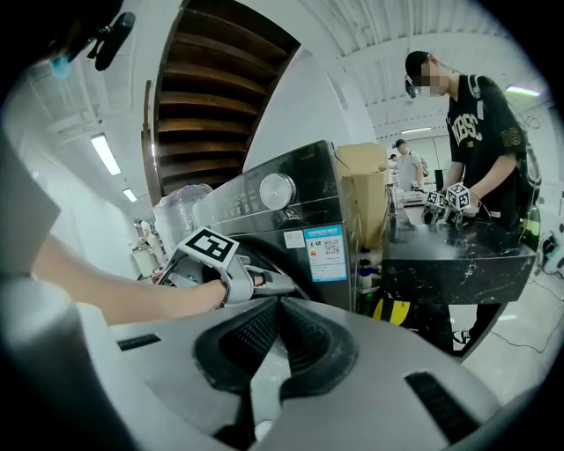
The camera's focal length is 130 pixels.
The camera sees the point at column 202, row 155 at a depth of 142.4 cm.
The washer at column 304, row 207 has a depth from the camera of 22.6 cm.
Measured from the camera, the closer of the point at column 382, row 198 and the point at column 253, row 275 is the point at column 253, row 275.
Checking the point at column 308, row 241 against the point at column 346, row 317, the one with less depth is the point at column 346, row 317.
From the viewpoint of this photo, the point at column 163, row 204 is 78.0 cm away.
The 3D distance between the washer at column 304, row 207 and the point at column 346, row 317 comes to 18.2 cm.
